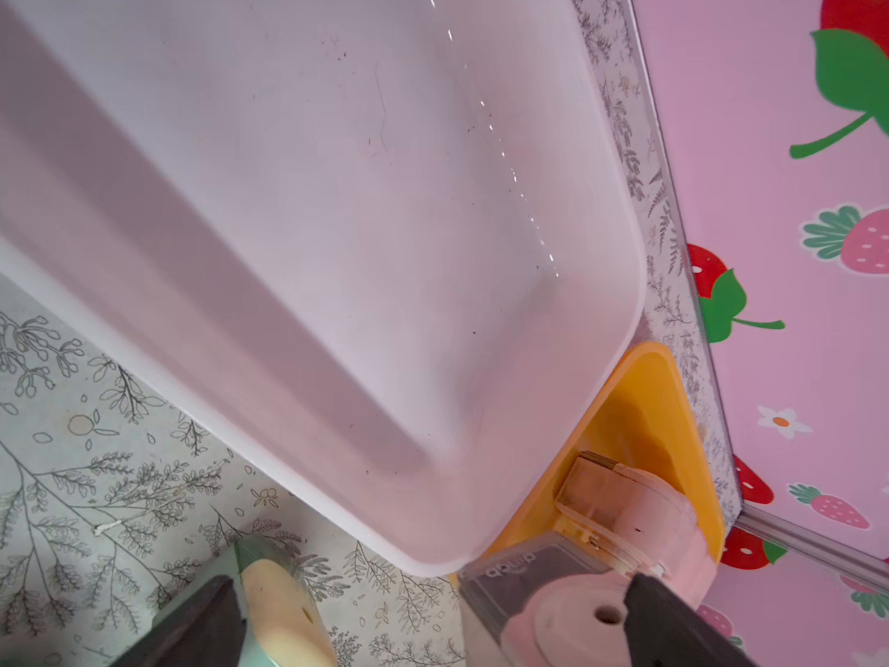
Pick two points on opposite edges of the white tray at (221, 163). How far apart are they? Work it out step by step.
Physical size ≈ 32.6 cm
Edges: (13, 279), (644, 279)
Size in pixels = 644 - 13 = 631 px
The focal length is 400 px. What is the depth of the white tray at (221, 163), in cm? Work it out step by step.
Distance from the camera = focal length * physical size / size in pixels = 400 * 32.6 / 631 = 20.7 cm
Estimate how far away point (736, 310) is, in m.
0.492
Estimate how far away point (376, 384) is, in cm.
26.5
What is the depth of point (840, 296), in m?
0.406
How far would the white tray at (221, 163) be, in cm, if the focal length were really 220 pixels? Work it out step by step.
Distance from the camera = focal length * physical size / size in pixels = 220 * 32.6 / 631 = 11.4 cm
